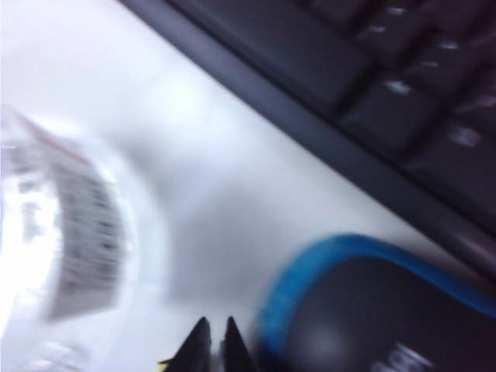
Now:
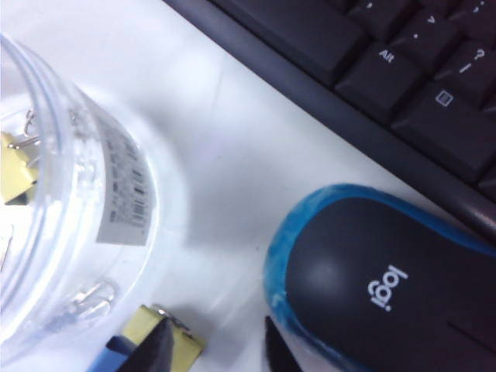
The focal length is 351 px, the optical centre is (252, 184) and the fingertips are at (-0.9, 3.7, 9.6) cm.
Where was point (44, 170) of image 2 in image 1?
out of view
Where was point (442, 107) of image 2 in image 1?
[461, 145]
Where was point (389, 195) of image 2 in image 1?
[400, 250]
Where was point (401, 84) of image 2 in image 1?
[415, 120]
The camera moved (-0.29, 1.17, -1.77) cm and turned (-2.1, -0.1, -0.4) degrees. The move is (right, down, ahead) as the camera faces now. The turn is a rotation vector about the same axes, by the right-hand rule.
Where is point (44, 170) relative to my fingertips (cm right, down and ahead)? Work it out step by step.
Match in image 1: out of view, so can't triangulate
Estimated depth ≈ 7.7 cm
Right of the camera = (x - centre x) × depth / focal length = (44 - 252) × 7.7 / 351 = -4.6 cm
Down from the camera = (y - centre y) × depth / focal length = (170 - 184) × 7.7 / 351 = -0.3 cm
Offset = (right, down, depth) - fingertips = (-4.6, -0.3, 7.7) - (-0.9, 3.7, 9.6) = (-3.7, -4.0, -1.9) cm
Is that point where the fingertips would close? no
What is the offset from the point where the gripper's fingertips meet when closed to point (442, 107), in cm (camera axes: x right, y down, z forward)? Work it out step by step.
Match in image 1: (461, 145)
Lens distortion: small
Corrected for the turn = (461, 145) rotated by (2.1, 0.1, 0.4) degrees = (463, 133)
Parallax in y = 133 - 107 = 26 px
Pixels from centre = 133 - 184 = -51 px
Depth = (focal length × move down - pixels from centre × move ahead) / parallax = (351 × 1.17 - (-51) × (-1.77)) / 26 = (410.67 - 90.27) / 26 = 320.4 / 26 = 12.3 cm
Right of the camera = (x - centre x) × depth / focal length = (442 - 252) × 12.3 / 351 = 6.7 cm
Down from the camera = (y - centre y) × depth / focal length = (107 - 184) × 12.3 / 351 = -2.7 cm
Offset = (right, down, depth) - fingertips = (6.7, -2.7, 12.3) - (-0.9, 3.7, 9.6) = (7.6, -6.4, 2.7) cm
Is that point where the fingertips would close? no
